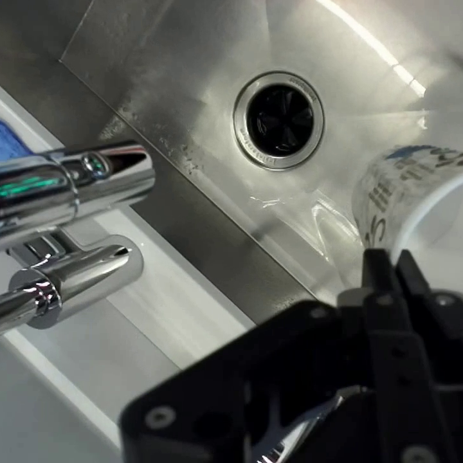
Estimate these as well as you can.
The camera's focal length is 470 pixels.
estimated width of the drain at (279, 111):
0.113m
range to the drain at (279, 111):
0.575m
